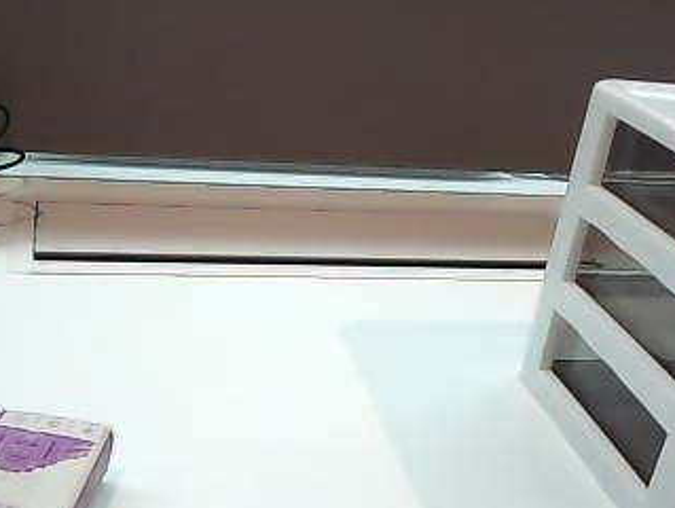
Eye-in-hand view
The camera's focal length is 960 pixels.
<question>Tell me the distance between the camera and the spot at (671, 89).
[1] 464 millimeters
[2] 891 millimeters</question>
<answer>[1] 464 millimeters</answer>
<question>Tell me the distance between the camera and the spot at (424, 233).
[1] 683 millimeters
[2] 1130 millimeters</question>
<answer>[1] 683 millimeters</answer>
<question>Tell me the distance between the camera and the spot at (73, 282).
[1] 538 millimeters
[2] 906 millimeters</question>
<answer>[1] 538 millimeters</answer>
<question>Tell me the distance between the camera and the spot at (32, 98).
[1] 1698 millimeters
[2] 637 millimeters
[3] 1040 millimeters</question>
<answer>[2] 637 millimeters</answer>
